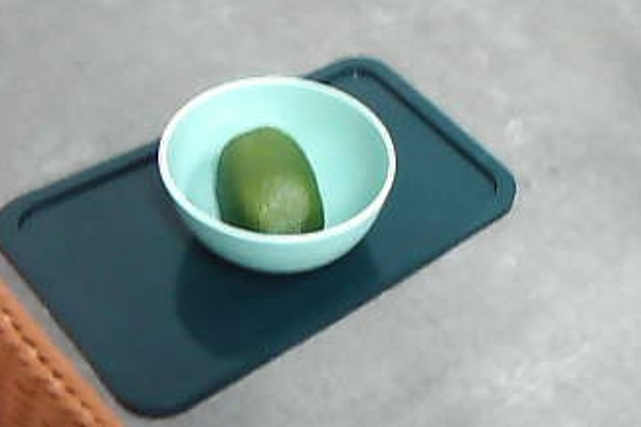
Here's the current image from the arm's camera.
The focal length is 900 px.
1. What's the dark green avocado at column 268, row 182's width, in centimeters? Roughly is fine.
5 centimeters.
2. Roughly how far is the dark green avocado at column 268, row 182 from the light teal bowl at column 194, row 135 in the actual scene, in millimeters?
58 millimeters.
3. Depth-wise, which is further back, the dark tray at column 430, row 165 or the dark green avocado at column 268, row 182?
The dark tray.
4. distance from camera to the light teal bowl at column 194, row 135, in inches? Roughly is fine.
19 inches.
